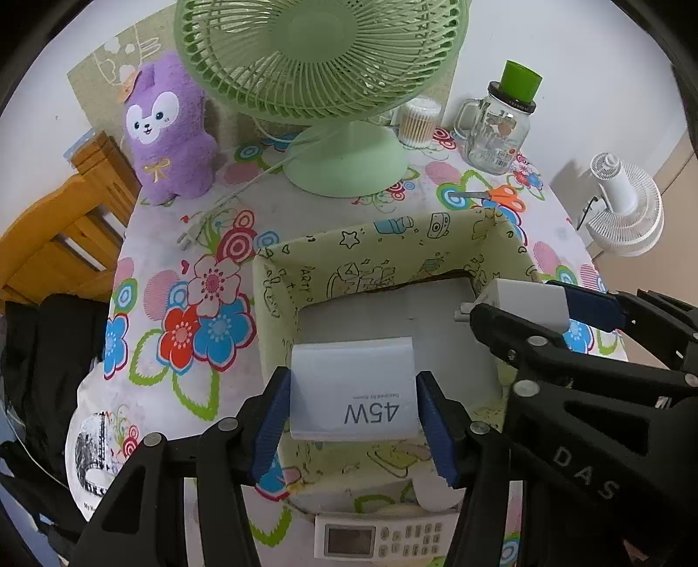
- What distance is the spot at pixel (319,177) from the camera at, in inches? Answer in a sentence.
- The depth of the spot at pixel (319,177) is 12.2 inches.
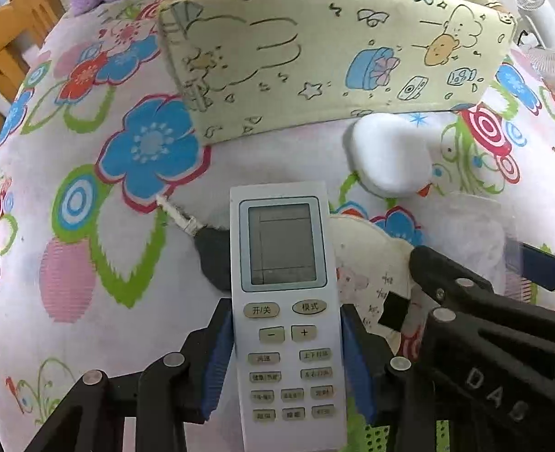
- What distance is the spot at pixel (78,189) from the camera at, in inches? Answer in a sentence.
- The depth of the spot at pixel (78,189) is 6.3 inches.
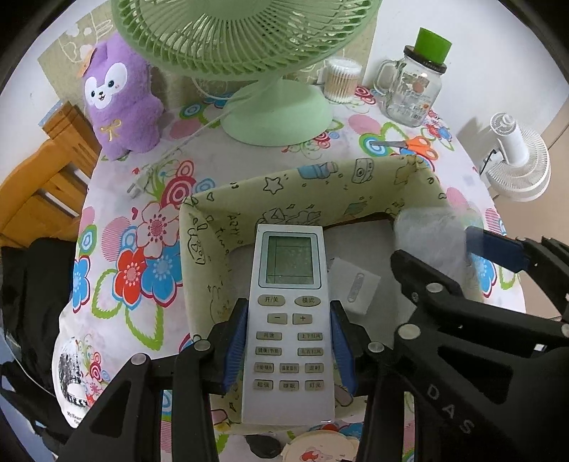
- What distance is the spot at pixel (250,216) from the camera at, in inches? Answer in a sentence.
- The depth of the spot at pixel (250,216) is 6.3 inches.
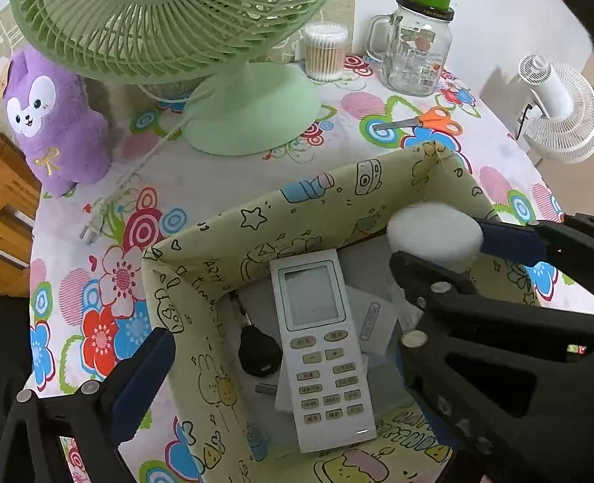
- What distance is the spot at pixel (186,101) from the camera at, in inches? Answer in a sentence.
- The depth of the spot at pixel (186,101) is 11.8 inches.
